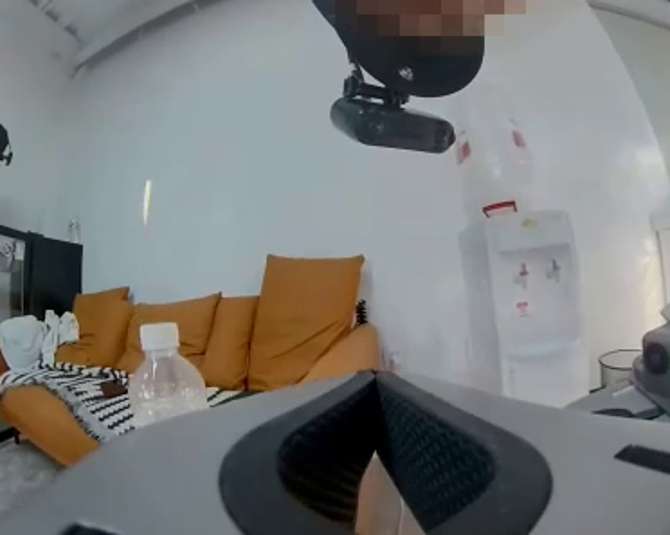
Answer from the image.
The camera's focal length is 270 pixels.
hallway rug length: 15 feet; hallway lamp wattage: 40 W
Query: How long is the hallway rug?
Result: The hallway rug is 15 feet long.
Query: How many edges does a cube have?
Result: Twelve edges
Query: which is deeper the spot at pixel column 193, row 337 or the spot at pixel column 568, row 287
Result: spot at pixel column 193, row 337
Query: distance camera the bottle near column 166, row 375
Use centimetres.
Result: 20.3
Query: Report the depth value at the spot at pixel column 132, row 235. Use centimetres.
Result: 141.7
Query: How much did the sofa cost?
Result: I can't tell the sofa's price from a photo.
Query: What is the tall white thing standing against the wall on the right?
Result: It is a water dispenser.
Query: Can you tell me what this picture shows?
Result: It shows a white-walled room with an orange-brown sofa, a clear plastic bottle and a white water dispenser, seen past the dark, textured jaws of a gripper.
